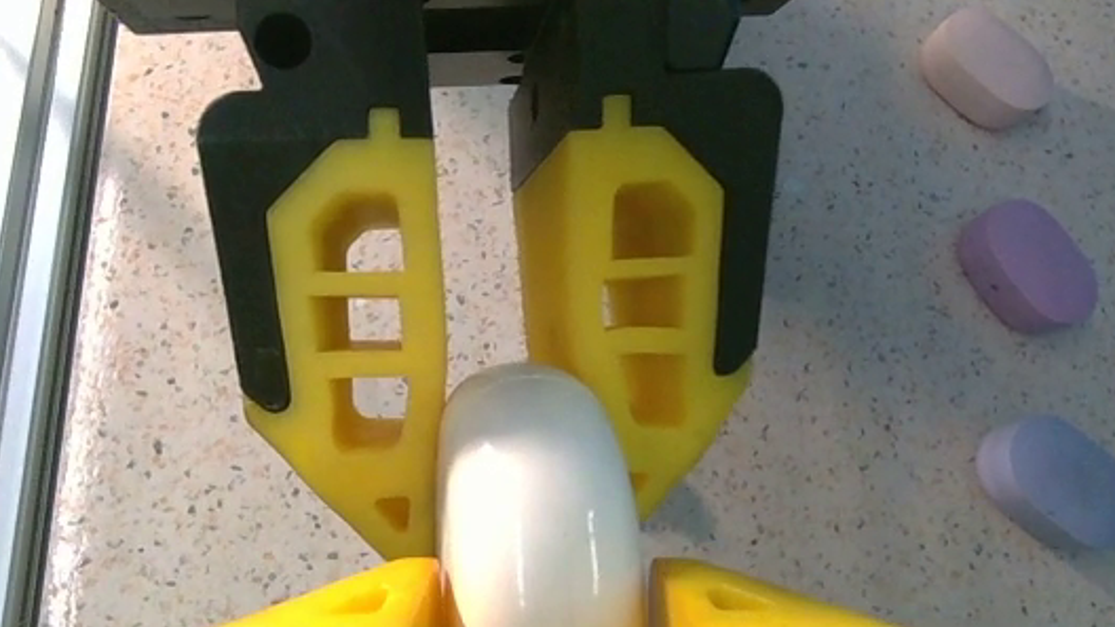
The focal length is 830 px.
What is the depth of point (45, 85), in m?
0.31
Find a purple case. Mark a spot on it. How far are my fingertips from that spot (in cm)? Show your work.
Where the fingertips would meet: pixel (545, 600), depth ≈ 9.3 cm
Purple case: pixel (1029, 273), depth ≈ 34.4 cm
Forward = object depth - fingertip depth = 34.4 - 9.3 = 25.1 cm
Right of the fingertips ≈ 20.7 cm
Down from the fingertips ≈ -4.3 cm
Straight-line distance = sqrt(forward^2 + right^2 + down^2) = sqrt(25.1^2 + 20.7^2 + (-4.3)^2) = 32.8 cm
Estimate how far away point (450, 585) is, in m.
0.09
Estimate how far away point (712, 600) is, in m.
0.08
